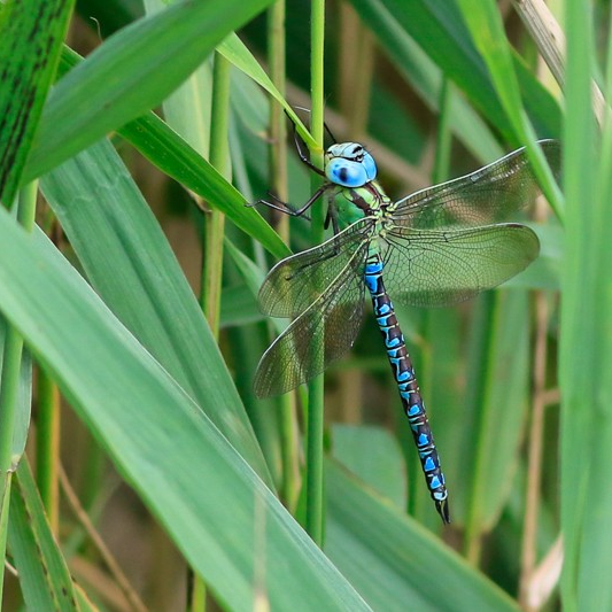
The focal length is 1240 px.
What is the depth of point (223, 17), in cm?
18.6
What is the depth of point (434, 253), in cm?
33.3
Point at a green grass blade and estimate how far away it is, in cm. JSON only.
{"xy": [145, 284], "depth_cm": 23.7}
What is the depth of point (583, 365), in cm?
18.3
